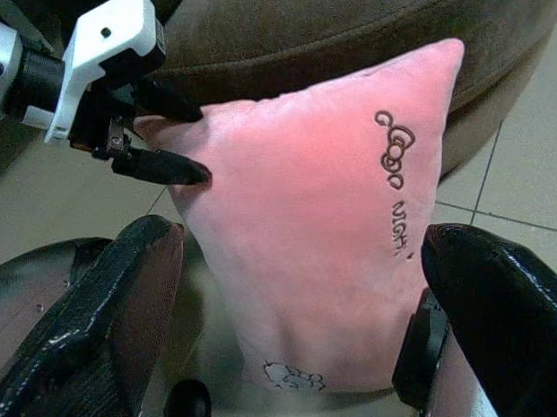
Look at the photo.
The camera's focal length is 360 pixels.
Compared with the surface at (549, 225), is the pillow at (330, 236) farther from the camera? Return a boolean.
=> False
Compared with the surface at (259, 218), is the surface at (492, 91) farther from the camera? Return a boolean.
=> True
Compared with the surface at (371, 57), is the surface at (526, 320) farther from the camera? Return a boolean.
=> False
